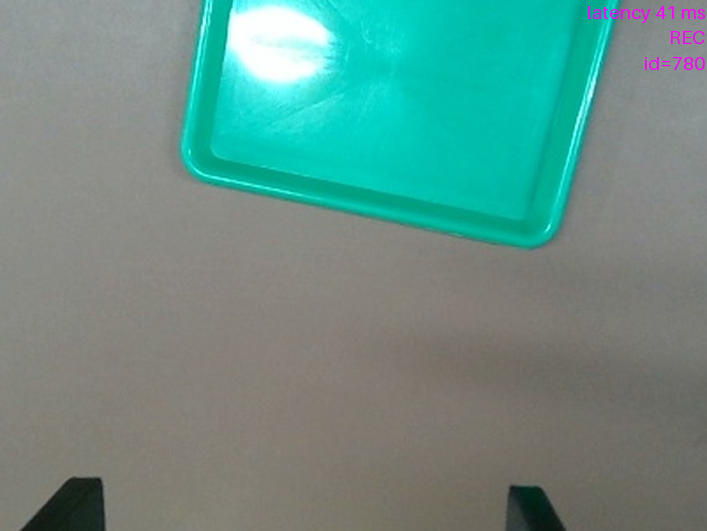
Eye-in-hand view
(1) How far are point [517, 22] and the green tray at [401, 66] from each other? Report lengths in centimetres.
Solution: 10.6 cm.
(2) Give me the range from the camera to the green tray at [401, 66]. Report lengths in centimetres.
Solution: 59.8 cm.
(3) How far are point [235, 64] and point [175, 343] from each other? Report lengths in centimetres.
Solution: 26.6 cm.
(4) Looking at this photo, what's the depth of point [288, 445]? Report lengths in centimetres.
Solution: 67.4 cm.
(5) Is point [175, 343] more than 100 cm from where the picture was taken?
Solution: No.
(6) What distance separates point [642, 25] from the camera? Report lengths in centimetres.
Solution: 58.6 cm.
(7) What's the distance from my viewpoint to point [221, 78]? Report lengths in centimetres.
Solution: 60.3 cm.
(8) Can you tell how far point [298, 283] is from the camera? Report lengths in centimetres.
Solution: 63.9 cm.
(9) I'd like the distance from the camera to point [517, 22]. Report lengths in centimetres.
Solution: 58.7 cm.
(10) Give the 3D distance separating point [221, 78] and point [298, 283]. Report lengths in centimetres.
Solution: 19.7 cm.
